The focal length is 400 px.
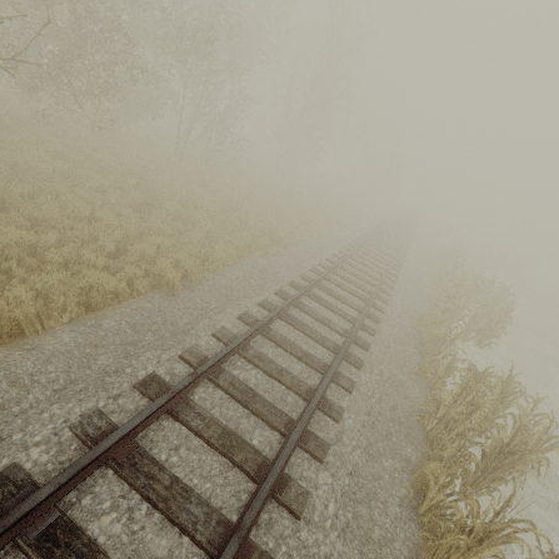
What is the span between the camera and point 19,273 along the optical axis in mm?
6702

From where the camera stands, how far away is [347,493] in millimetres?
5444

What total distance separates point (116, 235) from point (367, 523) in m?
7.38

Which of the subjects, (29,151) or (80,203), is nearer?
(80,203)

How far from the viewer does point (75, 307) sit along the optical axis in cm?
663

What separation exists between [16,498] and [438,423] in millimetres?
7040

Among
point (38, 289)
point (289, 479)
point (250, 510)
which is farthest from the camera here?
point (38, 289)

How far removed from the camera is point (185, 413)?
16.8ft

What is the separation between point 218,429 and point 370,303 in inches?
286

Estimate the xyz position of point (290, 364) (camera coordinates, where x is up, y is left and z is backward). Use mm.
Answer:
(-1490, -184, -7320)

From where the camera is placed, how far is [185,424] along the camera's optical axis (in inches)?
197

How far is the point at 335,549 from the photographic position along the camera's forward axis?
4.70 meters

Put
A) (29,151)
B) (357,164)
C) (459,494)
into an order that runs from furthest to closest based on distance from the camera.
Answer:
(357,164)
(29,151)
(459,494)

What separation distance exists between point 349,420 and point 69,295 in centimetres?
515

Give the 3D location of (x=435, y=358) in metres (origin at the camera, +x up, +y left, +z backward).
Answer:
(-1.87, -3.77, -10.17)

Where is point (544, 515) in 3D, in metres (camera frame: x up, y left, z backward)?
(-4.60, -5.19, -8.61)

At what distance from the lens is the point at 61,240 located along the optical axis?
8809mm

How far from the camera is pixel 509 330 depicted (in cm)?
2092

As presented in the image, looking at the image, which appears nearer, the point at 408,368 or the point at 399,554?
the point at 399,554

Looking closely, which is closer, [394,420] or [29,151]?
[394,420]

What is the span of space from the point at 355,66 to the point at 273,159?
1551 cm

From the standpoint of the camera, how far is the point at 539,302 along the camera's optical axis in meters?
33.7
